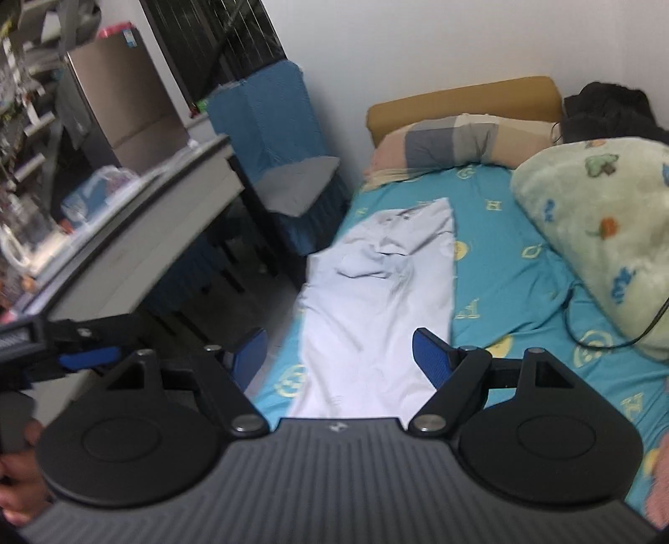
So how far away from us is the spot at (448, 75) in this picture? around 108.2 centimetres
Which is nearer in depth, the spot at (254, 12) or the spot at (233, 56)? the spot at (254, 12)
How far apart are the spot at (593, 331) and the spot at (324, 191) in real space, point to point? around 115.2 centimetres
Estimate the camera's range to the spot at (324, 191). around 133.9 centimetres
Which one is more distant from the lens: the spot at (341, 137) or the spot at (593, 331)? the spot at (341, 137)
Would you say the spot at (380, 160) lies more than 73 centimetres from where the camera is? yes
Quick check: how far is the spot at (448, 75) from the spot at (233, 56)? around 120.3 centimetres
